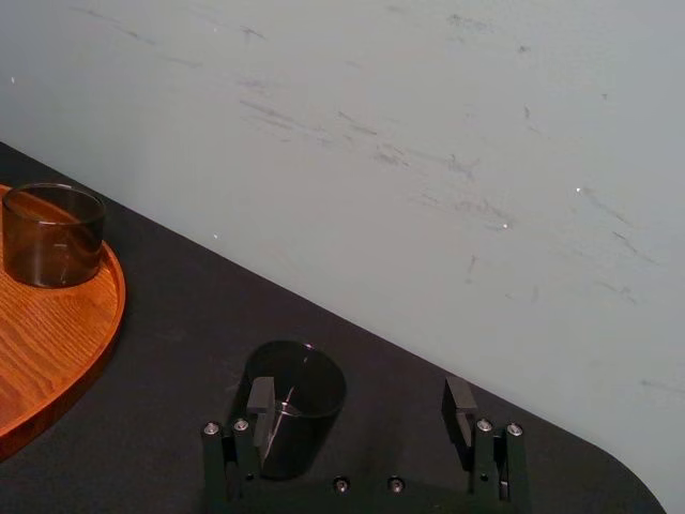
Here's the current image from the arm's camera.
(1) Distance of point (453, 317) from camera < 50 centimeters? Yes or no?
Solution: Yes
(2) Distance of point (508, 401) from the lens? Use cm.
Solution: The camera is 43 centimeters from point (508, 401).
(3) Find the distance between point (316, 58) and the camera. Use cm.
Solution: Maybe 38 centimeters.
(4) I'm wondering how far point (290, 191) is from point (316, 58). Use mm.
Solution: Around 127 millimeters, point to point.
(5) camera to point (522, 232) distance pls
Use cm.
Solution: Its depth is about 38 centimeters.
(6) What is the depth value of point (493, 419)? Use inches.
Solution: 15 inches or so.
